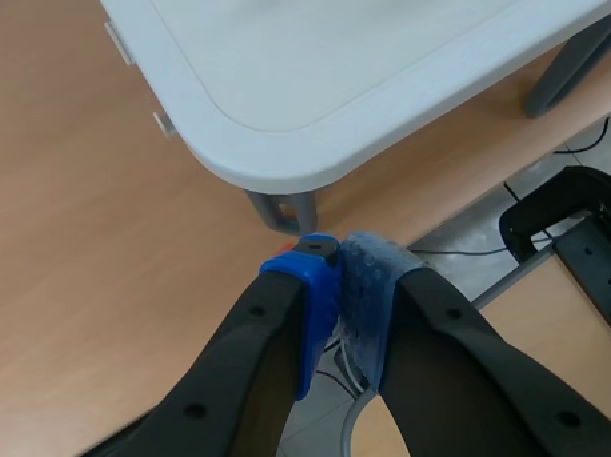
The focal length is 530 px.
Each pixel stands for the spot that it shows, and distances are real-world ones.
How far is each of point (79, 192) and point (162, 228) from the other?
88 mm

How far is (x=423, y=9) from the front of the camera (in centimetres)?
25.5

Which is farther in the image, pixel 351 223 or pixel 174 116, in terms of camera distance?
pixel 351 223

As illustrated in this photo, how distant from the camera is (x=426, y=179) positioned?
0.465 meters

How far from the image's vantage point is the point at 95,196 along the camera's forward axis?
481 millimetres

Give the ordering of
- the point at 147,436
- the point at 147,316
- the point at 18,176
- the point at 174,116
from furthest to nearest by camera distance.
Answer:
1. the point at 18,176
2. the point at 147,316
3. the point at 174,116
4. the point at 147,436

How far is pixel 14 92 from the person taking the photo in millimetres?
508

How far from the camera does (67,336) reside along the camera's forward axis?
1.497 feet

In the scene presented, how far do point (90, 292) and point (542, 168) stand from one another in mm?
991

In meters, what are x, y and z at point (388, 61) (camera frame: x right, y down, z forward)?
(0.039, -0.079, 0.251)

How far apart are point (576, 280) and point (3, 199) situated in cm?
51.3

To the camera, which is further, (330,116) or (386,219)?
(386,219)

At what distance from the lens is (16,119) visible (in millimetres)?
502

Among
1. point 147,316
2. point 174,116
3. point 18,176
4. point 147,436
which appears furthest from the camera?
point 18,176

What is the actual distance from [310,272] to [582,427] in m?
0.058

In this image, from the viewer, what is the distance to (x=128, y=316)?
1.500ft

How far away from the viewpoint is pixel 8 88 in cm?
50.9

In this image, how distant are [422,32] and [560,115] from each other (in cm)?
27.4

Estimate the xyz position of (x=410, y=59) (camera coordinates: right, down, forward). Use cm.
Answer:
(4.9, -8.0, 25.1)

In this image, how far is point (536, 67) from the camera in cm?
47.5

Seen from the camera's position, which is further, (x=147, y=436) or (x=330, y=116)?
(x=330, y=116)

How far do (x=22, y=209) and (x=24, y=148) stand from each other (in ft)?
0.199

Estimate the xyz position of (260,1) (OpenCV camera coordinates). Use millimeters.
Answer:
(-22, -112, 259)
